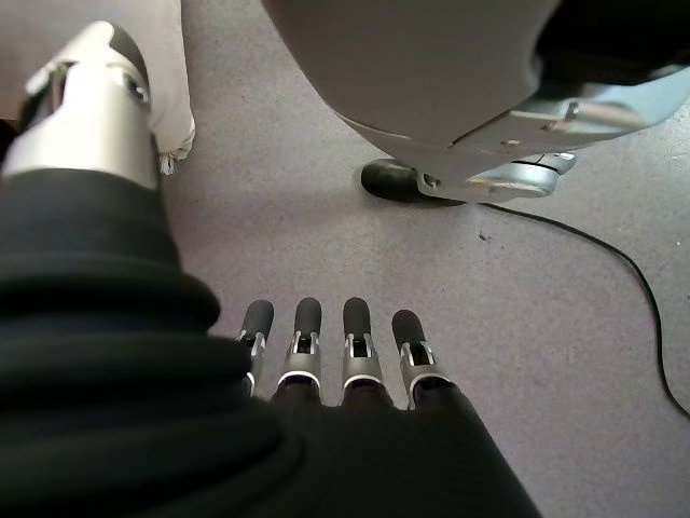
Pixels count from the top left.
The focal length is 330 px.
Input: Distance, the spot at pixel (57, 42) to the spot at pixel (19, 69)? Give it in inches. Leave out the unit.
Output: 2.0
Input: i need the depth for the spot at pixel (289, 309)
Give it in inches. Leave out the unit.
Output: 26.9
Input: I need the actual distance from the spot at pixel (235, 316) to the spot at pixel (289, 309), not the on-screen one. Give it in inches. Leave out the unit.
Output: 4.6
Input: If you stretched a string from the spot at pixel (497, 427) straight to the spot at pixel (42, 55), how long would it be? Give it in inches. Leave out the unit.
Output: 35.8
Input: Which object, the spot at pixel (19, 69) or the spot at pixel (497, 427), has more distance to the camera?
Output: spot at pixel (497, 427)
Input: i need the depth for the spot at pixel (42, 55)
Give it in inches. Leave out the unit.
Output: 15.7
